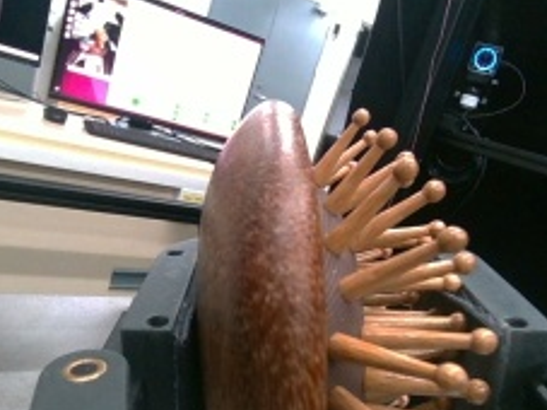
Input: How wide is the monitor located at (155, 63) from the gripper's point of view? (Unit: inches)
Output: ~13.5 in
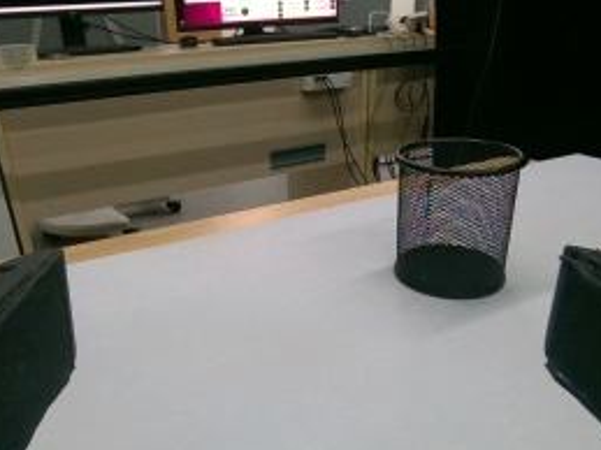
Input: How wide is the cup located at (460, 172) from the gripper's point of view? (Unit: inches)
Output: ~3.0 in
